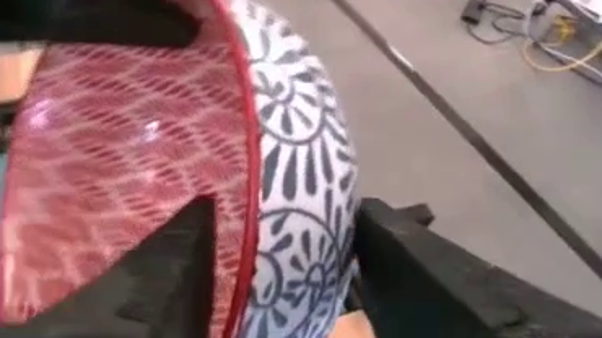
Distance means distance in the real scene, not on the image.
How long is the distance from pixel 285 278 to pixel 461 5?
8.950ft

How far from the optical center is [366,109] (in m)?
1.950

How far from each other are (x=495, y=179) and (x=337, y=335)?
163.0cm

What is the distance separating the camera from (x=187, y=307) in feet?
0.246

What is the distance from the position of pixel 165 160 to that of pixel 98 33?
4.1cm

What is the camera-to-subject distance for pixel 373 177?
1753mm

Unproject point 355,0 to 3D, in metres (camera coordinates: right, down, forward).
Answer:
(0.241, -0.762, 2.370)

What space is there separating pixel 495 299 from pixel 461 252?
0.55 inches

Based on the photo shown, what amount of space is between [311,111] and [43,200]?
3.97 inches

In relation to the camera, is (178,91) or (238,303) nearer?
(238,303)

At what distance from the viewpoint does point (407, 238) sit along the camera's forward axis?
0.086m

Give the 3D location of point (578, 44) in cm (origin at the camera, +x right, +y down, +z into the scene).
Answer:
(125.1, -57.2, 251.5)

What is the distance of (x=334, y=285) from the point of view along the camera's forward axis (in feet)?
0.333

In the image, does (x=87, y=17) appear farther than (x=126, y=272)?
Yes

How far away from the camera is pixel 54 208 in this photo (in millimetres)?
156

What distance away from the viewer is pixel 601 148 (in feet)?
7.177

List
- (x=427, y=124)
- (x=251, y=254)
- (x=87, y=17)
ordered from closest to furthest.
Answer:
1. (x=251, y=254)
2. (x=87, y=17)
3. (x=427, y=124)

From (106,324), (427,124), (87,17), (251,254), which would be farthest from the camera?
(427,124)

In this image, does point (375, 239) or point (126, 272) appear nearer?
point (126, 272)

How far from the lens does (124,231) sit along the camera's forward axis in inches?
6.01

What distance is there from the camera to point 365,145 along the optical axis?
1834 millimetres

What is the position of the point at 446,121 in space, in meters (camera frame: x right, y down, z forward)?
(0.536, -0.184, 2.040)

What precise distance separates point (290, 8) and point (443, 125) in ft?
2.636
